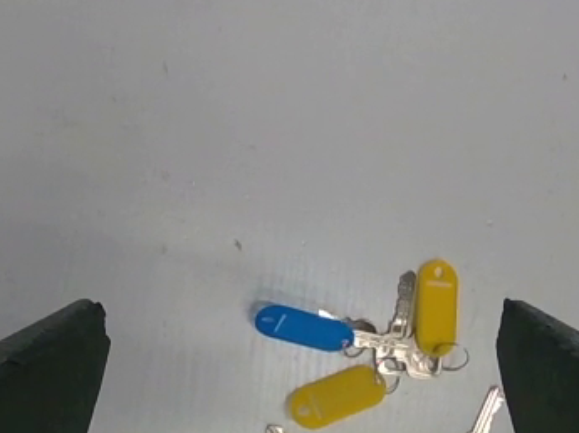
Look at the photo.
1. If the gripper moved a little to the left in this view, would it get closer to the yellow tag at pixel (438, 281)?
1. no
2. yes
1
2. Sorting detections by x descending, would the yellow tag at pixel (438, 281) come before or after an object sitting exactly at the image centre?
1. before
2. after
1
